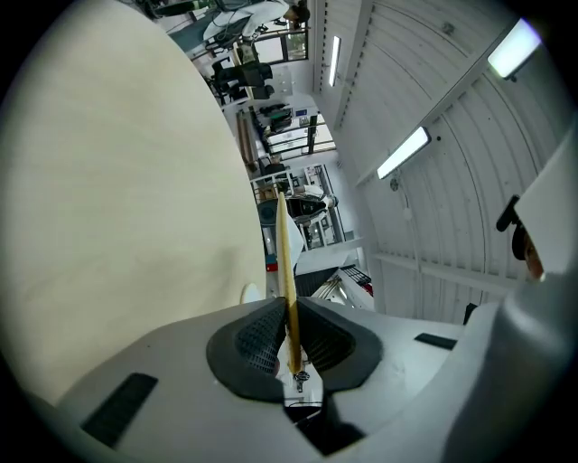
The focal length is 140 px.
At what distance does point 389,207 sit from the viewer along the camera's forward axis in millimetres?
2483

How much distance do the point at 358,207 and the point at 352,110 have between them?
2.450 m

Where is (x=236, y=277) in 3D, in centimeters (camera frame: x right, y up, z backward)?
(-15.0, -13.2, -36.3)

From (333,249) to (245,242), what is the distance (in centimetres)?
304.2

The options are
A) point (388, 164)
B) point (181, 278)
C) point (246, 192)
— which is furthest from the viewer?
point (388, 164)

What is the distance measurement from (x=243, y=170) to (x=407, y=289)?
3533 mm

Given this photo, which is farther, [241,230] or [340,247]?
[340,247]

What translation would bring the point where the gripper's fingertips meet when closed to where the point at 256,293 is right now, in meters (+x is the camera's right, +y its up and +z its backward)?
(-0.124, -0.165, -0.334)

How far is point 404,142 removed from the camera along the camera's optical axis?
1.243m

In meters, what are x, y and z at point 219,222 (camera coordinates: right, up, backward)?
(-0.188, 0.022, -0.349)

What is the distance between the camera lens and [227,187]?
429 millimetres

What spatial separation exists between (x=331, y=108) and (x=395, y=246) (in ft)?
13.220

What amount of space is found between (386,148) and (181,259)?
308.6 centimetres

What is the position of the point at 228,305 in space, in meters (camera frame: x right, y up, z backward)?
(-0.145, -0.177, -0.286)

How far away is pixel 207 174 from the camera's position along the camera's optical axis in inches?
12.62

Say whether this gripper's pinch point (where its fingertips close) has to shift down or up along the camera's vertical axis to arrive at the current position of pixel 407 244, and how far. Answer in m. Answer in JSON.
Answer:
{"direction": "down", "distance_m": 0.220}

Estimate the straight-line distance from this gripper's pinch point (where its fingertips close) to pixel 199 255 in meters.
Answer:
0.229

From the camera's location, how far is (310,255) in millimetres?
3198

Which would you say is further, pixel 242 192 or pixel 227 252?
pixel 242 192

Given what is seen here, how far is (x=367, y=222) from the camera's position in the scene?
11.157 ft

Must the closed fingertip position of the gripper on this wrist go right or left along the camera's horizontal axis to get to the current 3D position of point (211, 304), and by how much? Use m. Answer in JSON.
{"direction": "left", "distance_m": 0.164}

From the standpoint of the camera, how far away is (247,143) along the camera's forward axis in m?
3.221

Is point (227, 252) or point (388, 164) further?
point (388, 164)

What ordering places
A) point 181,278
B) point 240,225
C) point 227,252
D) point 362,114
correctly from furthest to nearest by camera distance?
point 362,114 > point 240,225 > point 227,252 > point 181,278

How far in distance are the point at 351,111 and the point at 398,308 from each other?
193.70 inches

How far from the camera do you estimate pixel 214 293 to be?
25.5 centimetres

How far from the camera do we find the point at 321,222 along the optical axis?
305.3 centimetres
